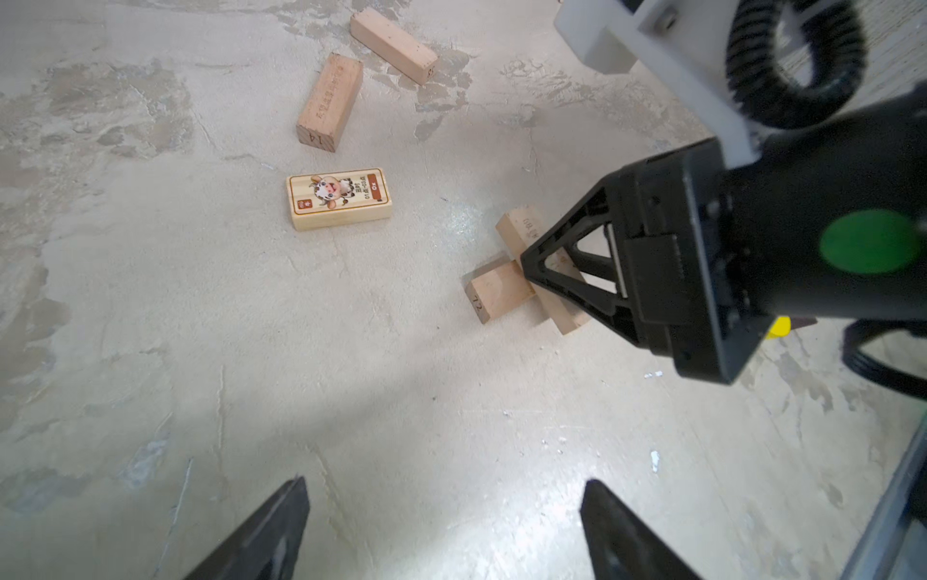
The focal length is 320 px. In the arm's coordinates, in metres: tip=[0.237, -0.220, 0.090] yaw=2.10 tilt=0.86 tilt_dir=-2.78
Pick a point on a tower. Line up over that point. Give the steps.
Tower: pixel (501, 286)
Spot straight below the gripper: (410, 445)
Gap right in the picture ≈ 0.052 m
Gap up in the picture ≈ 0.082 m
Picture right, in the arm's axes = (cos(yaw), sin(yaw)) = (cos(2.10), sin(2.10)) = (-0.505, 0.863)
Picture up, in the arm's axes = (-sin(yaw), cos(yaw)) = (-0.863, -0.505)
Move = gap right × picture right + gap up × picture up = 0.052 × (-0.505, 0.863) + 0.082 × (-0.863, -0.505) = (-0.097, 0.003) m
Goal = tip + move = (0.237, -0.220) + (-0.097, 0.003) = (0.140, -0.217) m
Length of the move = √((-0.097)² + 0.003²) = 0.097 m
Lined up before moving (within 0.02 m)? 0.097 ≥ 0.02, so no
